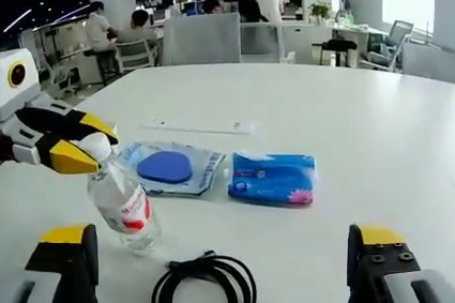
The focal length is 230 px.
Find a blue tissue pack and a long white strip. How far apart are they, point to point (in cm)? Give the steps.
Blue tissue pack: at (273, 179), depth ≈ 34.2 cm
Long white strip: at (198, 125), depth ≈ 56.6 cm
Difference across the image ≈ 16.1 cm
Depth difference = 56.6 − 34.2 = 22.4 cm
Total distance = √(difference across the image² + depth difference²) = √(16.1² + 22.4²) = 27.6 cm
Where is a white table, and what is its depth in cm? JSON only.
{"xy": [412, 145], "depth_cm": 39.5}
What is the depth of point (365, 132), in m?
0.463
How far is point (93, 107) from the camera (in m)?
0.780
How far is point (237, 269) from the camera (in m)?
0.243
